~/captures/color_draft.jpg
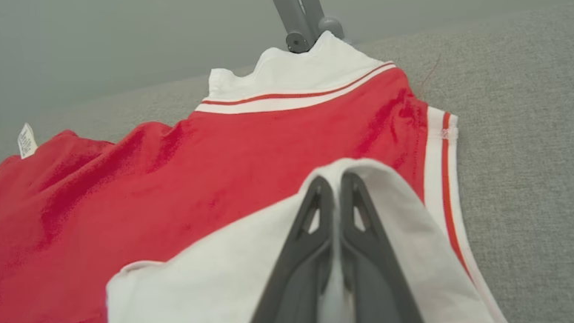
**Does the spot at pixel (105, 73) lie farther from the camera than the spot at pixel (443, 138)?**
Yes

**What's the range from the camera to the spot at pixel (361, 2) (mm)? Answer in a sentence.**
The photo places the spot at pixel (361, 2) at a depth of 534 millimeters.

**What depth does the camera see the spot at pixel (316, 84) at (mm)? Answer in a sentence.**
The camera's distance to the spot at pixel (316, 84) comes out to 272 millimeters.

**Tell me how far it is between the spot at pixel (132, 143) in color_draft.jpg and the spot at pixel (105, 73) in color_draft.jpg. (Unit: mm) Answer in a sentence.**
The Euclidean distance from the spot at pixel (132, 143) in color_draft.jpg to the spot at pixel (105, 73) in color_draft.jpg measures 509 millimeters.

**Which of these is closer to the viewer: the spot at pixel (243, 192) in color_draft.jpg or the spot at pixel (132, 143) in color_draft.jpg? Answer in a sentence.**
Depth-wise, of the spot at pixel (243, 192) in color_draft.jpg and the spot at pixel (132, 143) in color_draft.jpg, the nearer is the spot at pixel (243, 192) in color_draft.jpg.

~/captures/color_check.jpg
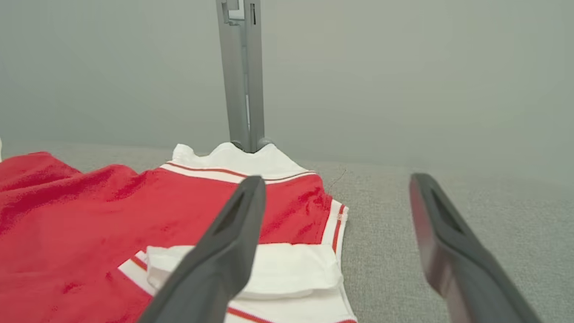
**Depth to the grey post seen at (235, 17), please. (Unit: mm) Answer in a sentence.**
From the lens, the grey post seen at (235, 17) is about 602 millimeters away.

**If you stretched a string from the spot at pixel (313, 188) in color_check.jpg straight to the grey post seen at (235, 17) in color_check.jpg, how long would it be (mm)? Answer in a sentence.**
Between the spot at pixel (313, 188) in color_check.jpg and the grey post seen at (235, 17) in color_check.jpg, the distance is 383 millimeters.

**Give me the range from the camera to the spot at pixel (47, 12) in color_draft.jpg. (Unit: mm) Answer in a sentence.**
In camera coordinates, the spot at pixel (47, 12) in color_draft.jpg has a depth of 628 millimeters.

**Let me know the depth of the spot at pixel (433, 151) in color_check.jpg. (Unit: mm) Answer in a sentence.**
As far as I can tell, the spot at pixel (433, 151) in color_check.jpg is 679 millimeters from the camera.

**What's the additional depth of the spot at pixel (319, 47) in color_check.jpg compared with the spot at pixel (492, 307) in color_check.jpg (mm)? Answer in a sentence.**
The additional distance from the camera to the spot at pixel (319, 47) in color_check.jpg, beyond the spot at pixel (492, 307) in color_check.jpg, is 549 millimeters.

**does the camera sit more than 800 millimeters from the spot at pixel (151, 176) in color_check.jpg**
No

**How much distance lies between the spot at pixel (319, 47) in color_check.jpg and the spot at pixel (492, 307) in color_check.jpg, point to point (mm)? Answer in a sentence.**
Taking depth into account, the spot at pixel (319, 47) in color_check.jpg and the spot at pixel (492, 307) in color_check.jpg are 592 millimeters apart.

